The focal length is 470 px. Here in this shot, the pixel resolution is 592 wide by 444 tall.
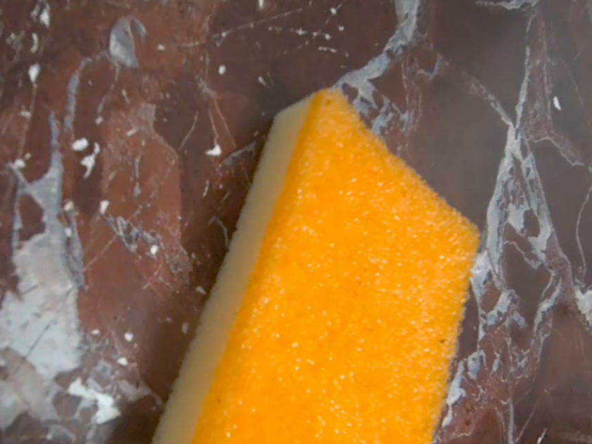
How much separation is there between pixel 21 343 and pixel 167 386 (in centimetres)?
3.5

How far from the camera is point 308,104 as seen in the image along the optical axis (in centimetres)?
12.7

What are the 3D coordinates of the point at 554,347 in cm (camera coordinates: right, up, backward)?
(11.2, -5.5, -23.7)

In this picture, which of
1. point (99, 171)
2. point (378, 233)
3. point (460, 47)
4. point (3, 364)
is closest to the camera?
point (3, 364)

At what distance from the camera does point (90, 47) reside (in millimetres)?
103

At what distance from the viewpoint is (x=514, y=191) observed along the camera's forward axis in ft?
0.75

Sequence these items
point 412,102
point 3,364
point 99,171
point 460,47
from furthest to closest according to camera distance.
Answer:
point 460,47
point 412,102
point 99,171
point 3,364

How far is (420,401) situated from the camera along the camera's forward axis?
13.2cm

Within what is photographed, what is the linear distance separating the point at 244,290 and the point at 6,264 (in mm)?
50

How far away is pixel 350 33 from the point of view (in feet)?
0.55

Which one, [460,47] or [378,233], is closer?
[378,233]

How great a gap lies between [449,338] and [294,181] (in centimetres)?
6.5

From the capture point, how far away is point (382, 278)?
13.0 centimetres

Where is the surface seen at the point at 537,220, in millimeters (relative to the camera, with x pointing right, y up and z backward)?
(104, -1, -240)

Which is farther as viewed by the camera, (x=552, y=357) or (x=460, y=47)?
(x=552, y=357)

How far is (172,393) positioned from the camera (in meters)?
0.10

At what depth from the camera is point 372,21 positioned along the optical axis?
17.6cm

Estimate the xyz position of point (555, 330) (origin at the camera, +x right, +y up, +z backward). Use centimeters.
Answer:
(11.4, -4.8, -24.0)

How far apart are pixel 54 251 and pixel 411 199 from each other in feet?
0.32

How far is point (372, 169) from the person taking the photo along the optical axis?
13.4cm

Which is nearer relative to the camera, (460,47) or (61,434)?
(61,434)

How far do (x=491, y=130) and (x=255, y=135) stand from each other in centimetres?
12.7
